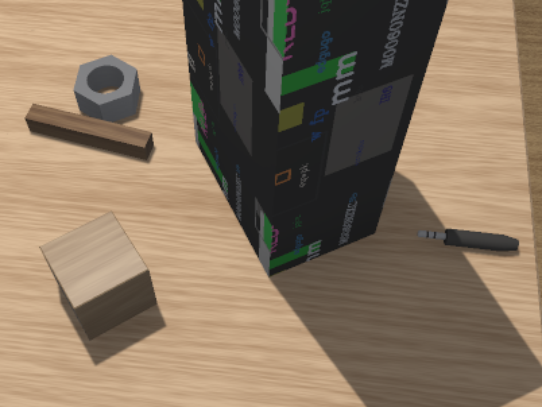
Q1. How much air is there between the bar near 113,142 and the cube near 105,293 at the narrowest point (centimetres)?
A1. 6

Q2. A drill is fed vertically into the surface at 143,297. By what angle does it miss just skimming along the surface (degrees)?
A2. 0

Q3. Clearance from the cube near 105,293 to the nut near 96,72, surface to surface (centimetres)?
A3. 8

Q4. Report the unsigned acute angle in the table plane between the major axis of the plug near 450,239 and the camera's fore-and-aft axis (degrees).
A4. 86

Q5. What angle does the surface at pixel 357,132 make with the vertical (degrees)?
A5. 0

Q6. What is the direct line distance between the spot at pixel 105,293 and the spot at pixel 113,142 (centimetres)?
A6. 11

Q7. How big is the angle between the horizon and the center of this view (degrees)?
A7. 57

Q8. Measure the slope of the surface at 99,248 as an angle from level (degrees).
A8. 0

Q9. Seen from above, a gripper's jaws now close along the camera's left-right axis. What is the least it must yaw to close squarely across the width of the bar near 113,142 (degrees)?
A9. 77

